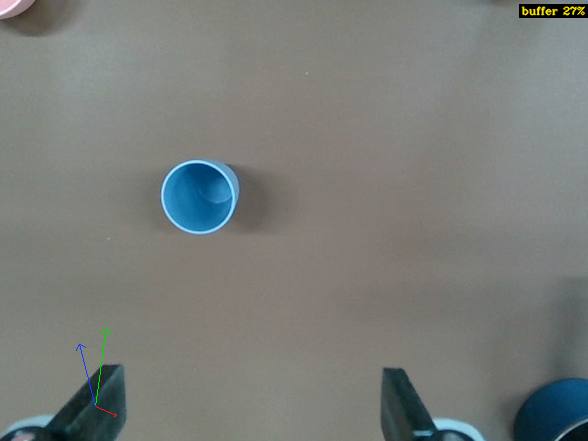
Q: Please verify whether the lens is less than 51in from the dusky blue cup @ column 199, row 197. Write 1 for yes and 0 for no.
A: 1
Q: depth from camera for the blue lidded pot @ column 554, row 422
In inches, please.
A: around 21.8in
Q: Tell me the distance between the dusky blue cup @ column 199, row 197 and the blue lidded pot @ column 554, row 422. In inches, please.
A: around 20.9in
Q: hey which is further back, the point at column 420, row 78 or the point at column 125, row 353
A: the point at column 125, row 353
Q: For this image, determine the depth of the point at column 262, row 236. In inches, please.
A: around 22.6in
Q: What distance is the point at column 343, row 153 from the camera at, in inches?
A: around 21.6in
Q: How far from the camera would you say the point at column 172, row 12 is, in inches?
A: around 20.4in
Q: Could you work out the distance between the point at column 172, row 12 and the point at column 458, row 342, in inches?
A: around 22.2in
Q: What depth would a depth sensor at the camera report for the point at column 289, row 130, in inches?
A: around 21.4in
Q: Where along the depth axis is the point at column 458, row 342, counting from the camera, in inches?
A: around 23.6in
